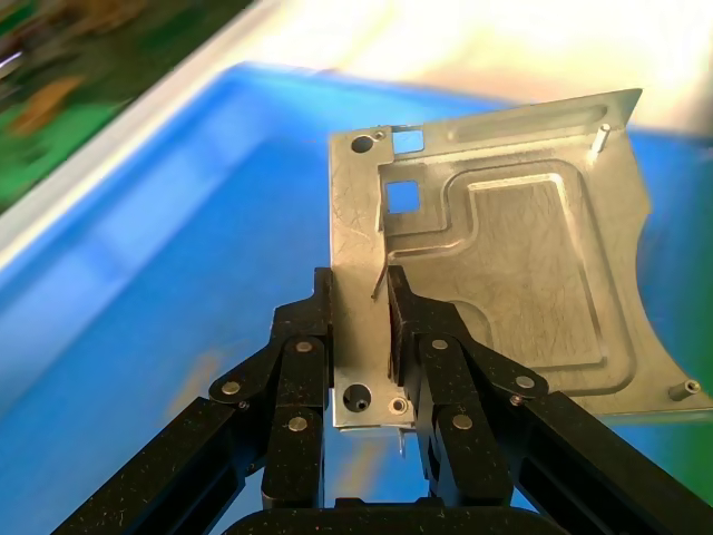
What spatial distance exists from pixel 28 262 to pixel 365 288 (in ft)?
0.814

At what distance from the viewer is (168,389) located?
285mm

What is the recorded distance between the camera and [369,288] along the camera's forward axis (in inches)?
6.40

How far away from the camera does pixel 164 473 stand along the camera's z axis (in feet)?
0.266

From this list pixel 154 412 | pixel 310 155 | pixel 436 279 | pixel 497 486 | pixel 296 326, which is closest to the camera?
pixel 497 486

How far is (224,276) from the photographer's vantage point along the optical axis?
0.338 metres

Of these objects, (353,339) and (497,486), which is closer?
(497,486)

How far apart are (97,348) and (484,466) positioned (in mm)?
296

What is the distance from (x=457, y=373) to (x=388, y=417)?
4.2 cm

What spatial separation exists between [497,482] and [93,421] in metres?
0.270

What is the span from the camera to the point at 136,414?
10.91 inches

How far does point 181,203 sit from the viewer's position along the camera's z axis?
1.272 feet

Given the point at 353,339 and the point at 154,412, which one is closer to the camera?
the point at 353,339

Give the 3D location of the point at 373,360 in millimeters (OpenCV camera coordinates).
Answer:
(5, 29, 152)

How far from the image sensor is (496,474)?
8.4 centimetres

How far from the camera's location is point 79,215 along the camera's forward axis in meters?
0.317

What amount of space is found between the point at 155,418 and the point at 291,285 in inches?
4.64

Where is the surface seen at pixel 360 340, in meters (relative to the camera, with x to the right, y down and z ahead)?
(0.001, 0.023, 0.155)

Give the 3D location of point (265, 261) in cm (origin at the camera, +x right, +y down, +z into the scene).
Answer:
(-6.5, -0.4, 34.4)

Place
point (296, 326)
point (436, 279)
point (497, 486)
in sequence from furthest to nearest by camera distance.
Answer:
point (436, 279) → point (296, 326) → point (497, 486)

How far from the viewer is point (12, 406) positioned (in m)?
0.288

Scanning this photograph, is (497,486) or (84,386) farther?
(84,386)
